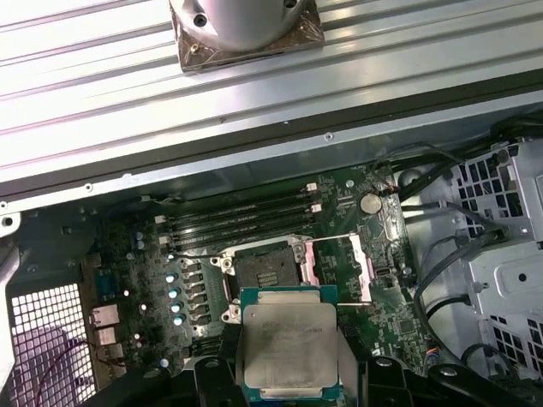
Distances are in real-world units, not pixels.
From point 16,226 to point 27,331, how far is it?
87mm

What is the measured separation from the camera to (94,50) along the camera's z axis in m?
0.383

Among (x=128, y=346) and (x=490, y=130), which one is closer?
(x=490, y=130)

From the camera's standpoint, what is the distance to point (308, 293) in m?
0.161

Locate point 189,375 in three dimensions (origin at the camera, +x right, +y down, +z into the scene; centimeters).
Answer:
(-2.7, 5.7, 11.1)

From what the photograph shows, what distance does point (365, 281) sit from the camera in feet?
1.073

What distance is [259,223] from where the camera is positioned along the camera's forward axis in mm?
334

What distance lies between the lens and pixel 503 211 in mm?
280

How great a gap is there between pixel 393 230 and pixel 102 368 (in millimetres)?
300

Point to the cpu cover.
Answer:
(365,270)

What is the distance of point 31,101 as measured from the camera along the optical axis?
1.239ft

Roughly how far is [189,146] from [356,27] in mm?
285

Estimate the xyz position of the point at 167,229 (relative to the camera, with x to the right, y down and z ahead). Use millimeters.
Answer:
(-99, 25, 324)

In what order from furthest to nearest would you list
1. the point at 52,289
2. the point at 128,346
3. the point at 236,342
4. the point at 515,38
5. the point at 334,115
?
the point at 515,38 > the point at 128,346 > the point at 52,289 > the point at 334,115 > the point at 236,342

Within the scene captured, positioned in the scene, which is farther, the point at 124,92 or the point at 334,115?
the point at 124,92

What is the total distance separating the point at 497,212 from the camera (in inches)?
11.33

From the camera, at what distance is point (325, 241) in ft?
1.091

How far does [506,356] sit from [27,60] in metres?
0.588
